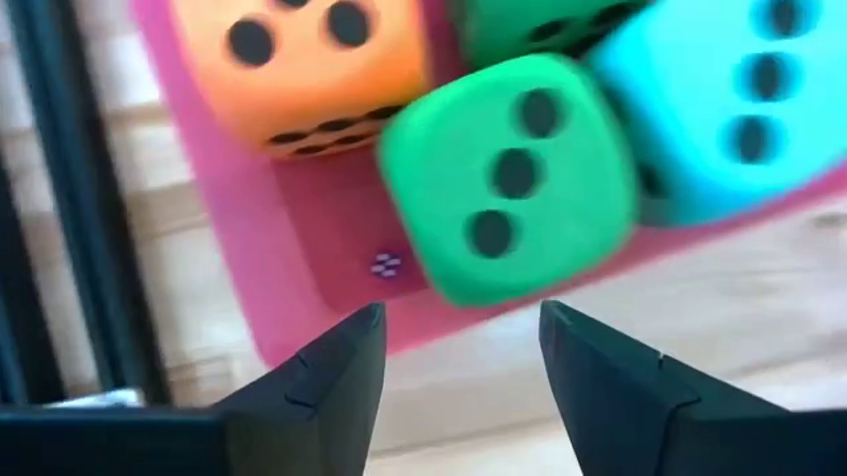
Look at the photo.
Input: From the camera's viewpoint, on which side of the green die seen at (507, 163) is the orange die seen at (310, 66) located: left or right?
[A] left
[B] right
Output: [A] left
Input: Hauling the orange die seen at (310, 66) over to the green die seen at (507, 163), which side of the orange die seen at (310, 66) is the leading side, left or right?
[A] right
[B] left
Output: [A] right
Input: If the photo is rotated 90 degrees clockwise, which ends up farther right: the green die seen at (507, 163) or the orange die seen at (310, 66)?
[A] the orange die
[B] the green die
Output: [A] the orange die
